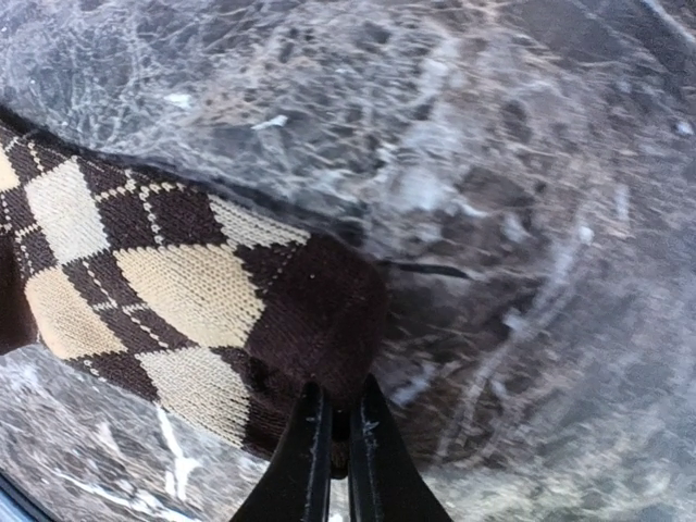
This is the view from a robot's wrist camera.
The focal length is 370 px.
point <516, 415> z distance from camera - 3.5 inches
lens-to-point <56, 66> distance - 3.8 inches
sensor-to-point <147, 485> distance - 4.9 inches
